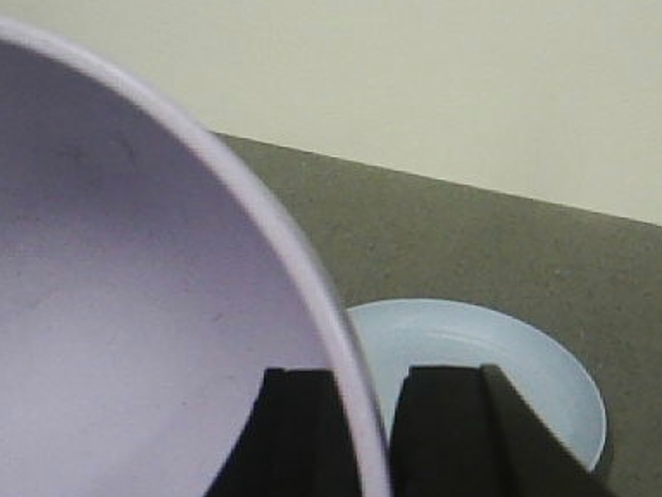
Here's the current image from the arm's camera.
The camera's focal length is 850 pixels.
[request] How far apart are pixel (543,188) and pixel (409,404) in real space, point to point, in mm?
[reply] about 815 millimetres
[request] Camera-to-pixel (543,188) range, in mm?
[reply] about 890 millimetres
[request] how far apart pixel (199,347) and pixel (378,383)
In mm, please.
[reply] about 437 millimetres
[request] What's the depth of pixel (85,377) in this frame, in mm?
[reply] about 162 millimetres
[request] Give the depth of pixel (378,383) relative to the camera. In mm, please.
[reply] about 580 millimetres
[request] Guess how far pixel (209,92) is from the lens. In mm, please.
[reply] about 1024 millimetres
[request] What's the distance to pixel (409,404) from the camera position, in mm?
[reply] about 109 millimetres
